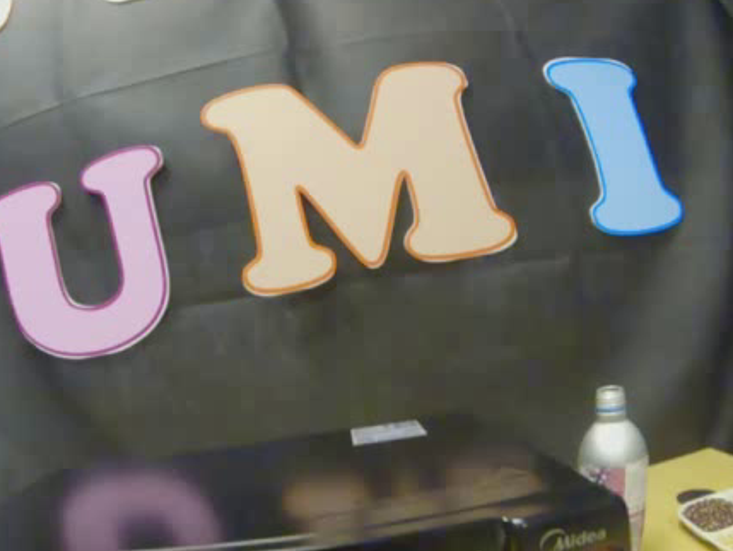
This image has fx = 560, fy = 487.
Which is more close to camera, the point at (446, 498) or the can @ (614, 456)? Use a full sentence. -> Depth-wise, of the point at (446, 498) and the can @ (614, 456), the nearer is the point at (446, 498).
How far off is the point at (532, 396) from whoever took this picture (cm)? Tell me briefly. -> The depth at the point at (532, 396) is 72.0 cm.
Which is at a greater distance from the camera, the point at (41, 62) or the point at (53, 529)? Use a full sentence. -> Between the point at (53, 529) and the point at (41, 62), the one that lies farther from the camera is the point at (41, 62).
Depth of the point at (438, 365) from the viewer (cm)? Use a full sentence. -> The camera sees the point at (438, 365) at a depth of 71.6 cm.
